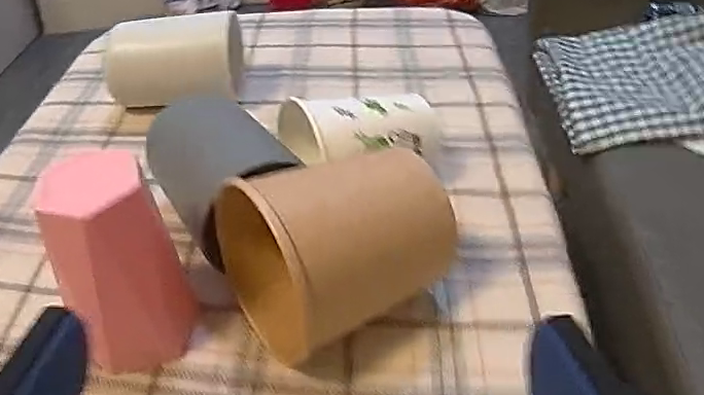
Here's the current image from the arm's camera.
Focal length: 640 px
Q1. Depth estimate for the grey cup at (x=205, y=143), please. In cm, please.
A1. About 33.6 centimetres from the camera.

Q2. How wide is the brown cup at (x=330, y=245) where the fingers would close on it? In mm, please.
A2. roughly 75 millimetres

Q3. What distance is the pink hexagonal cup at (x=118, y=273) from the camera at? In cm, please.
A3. That's 26.2 centimetres.

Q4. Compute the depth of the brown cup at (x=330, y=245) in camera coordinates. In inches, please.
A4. Around 10.1 inches.

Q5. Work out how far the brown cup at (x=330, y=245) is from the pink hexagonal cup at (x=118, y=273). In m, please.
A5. 0.093 metres

